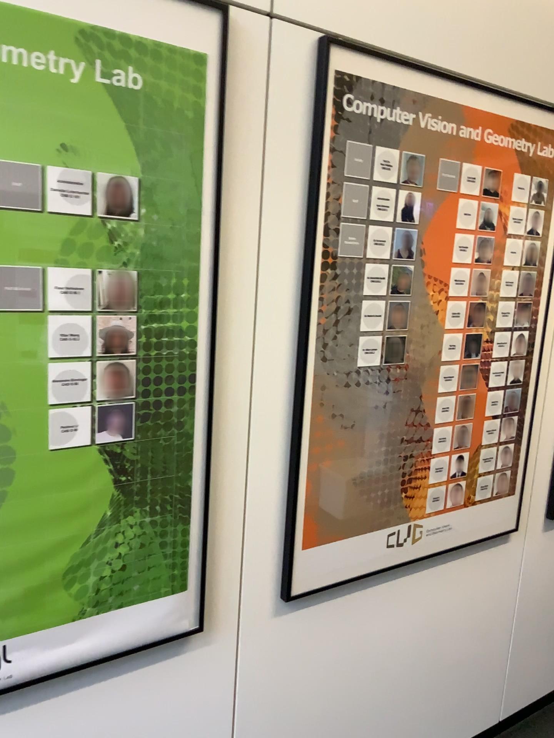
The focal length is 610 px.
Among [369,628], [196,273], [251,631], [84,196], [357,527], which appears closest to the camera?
[84,196]

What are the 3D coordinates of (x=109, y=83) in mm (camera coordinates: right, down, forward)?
(-289, -483, 1067)

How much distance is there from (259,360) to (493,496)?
101 centimetres

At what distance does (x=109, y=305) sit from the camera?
1.14 meters

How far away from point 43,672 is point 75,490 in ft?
1.24

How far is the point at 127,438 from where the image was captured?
3.93 ft

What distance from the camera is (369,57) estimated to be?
1.38 metres

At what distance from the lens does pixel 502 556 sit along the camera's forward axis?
2.04 meters

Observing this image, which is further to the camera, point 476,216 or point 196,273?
point 476,216

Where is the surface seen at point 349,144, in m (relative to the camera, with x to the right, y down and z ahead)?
(0.16, -0.49, 1.38)

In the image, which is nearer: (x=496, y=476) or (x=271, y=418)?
(x=271, y=418)

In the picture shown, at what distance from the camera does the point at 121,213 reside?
1.12m

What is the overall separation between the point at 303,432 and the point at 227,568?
0.36m

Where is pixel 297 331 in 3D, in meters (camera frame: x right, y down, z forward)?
(0.05, -0.07, 1.40)

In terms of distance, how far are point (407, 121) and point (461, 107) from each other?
0.20 meters

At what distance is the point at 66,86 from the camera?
3.38 feet

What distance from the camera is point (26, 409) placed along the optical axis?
1.09 metres

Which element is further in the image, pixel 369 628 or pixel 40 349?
pixel 369 628

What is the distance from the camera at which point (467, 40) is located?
1554 millimetres

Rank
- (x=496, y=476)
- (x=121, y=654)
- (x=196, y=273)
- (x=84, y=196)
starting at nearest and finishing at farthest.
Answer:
(x=84, y=196)
(x=196, y=273)
(x=121, y=654)
(x=496, y=476)

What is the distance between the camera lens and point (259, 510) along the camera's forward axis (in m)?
1.44

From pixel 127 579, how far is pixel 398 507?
0.78m

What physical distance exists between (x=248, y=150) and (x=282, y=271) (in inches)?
10.4
